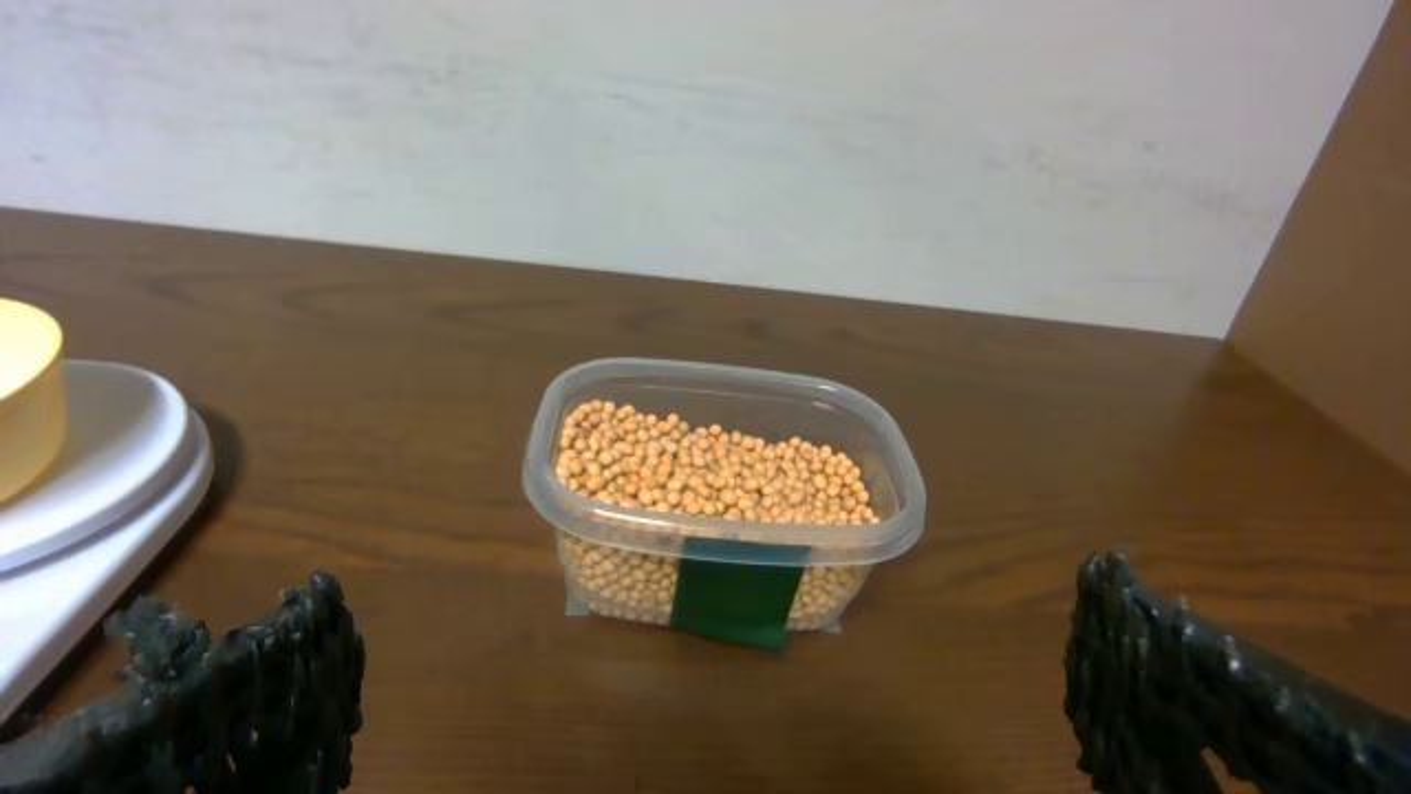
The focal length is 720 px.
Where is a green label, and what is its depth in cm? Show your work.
Pixel: (733, 603)
Edge pixels: (680, 578), (792, 599)
Size in pixels = sqrt((792 - 680)^2 + (599 - 578)^2) = 114 px
Physical size ≈ 4.5 cm
Distance = focal length * physical size / size in pixels = 720 * 4.5 / 114 = 28.4 cm
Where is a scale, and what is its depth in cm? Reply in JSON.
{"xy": [95, 517], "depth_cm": 26.9}
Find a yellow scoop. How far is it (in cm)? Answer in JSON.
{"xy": [31, 338], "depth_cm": 27.5}
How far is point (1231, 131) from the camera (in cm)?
56.5
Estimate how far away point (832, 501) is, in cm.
30.0
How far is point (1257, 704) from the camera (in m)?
0.062
